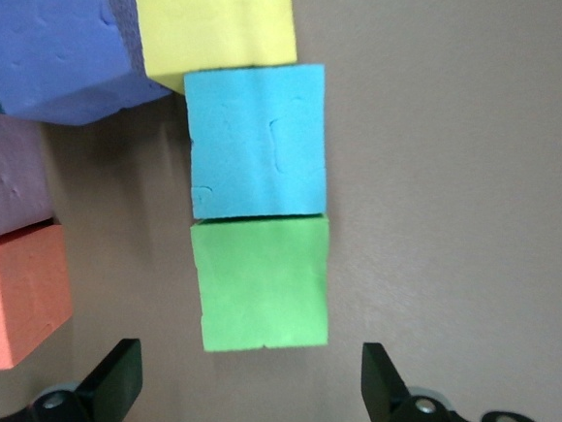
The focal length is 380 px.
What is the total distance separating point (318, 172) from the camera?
0.159 metres

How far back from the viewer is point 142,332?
0.235 meters

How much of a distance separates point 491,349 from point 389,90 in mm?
169

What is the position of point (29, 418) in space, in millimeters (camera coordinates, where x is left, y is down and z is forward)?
(66, 54, 96)

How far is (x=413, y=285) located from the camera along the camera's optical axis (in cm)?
22.5

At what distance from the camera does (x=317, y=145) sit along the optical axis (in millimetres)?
158

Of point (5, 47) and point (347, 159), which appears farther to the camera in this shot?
point (347, 159)

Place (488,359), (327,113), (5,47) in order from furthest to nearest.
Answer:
(488,359) > (327,113) > (5,47)

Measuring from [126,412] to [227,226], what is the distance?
80 millimetres

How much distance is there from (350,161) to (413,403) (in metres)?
0.137

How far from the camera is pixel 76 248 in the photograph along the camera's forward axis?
0.746ft

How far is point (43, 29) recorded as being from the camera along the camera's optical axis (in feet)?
0.507

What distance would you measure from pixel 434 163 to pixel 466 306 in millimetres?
89

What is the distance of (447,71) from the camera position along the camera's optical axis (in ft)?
0.674

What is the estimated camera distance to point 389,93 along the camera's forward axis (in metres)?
0.208

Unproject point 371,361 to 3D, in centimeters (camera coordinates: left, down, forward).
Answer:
(-3.3, 5.5, 13.6)

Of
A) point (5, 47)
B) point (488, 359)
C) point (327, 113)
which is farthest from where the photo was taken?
point (488, 359)

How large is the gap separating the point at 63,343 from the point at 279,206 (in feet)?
0.598

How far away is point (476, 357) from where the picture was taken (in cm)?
23.1

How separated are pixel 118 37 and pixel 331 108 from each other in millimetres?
111

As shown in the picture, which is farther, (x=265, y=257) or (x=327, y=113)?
(x=327, y=113)

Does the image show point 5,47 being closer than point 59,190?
Yes

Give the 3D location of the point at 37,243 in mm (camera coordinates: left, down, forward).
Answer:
(134, 18, 202)
